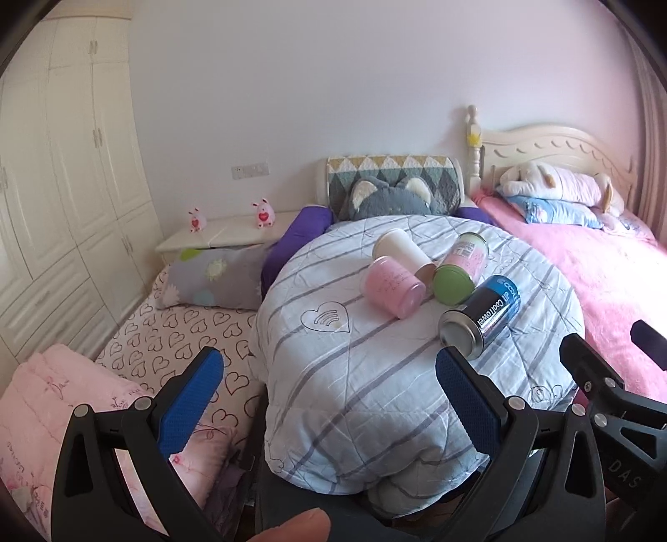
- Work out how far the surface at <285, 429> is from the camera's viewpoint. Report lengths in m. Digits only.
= 0.282
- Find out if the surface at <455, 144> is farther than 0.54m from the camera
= yep
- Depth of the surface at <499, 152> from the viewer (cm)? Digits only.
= 109.0
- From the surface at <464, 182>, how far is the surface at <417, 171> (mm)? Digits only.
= 364
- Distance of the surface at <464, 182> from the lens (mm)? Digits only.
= 1266
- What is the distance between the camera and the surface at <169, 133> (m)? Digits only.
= 1.354
